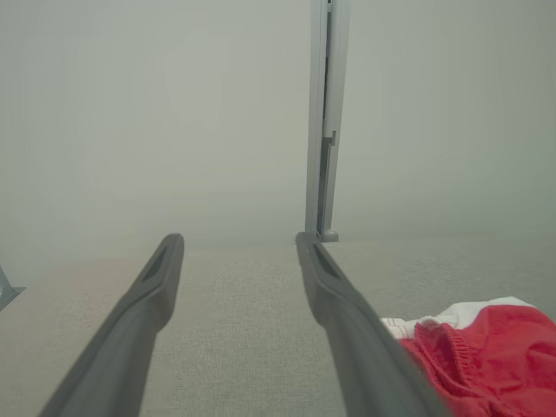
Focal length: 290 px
> Tell me the distance between the camera and the surface at (388, 143). Give it in centimetres.
68.3
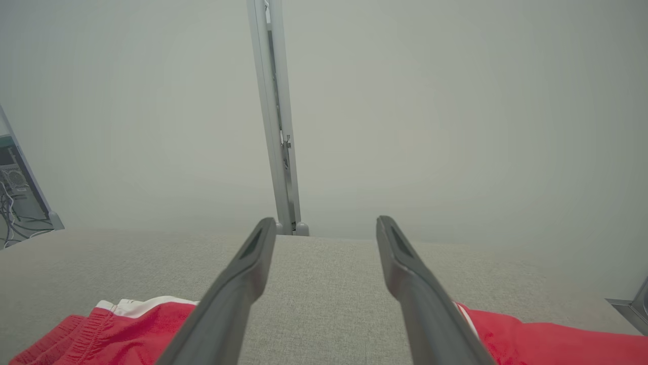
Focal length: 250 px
> Tell me the distance between the camera and the surface at (159, 335). Give it in centimetres.
22.3
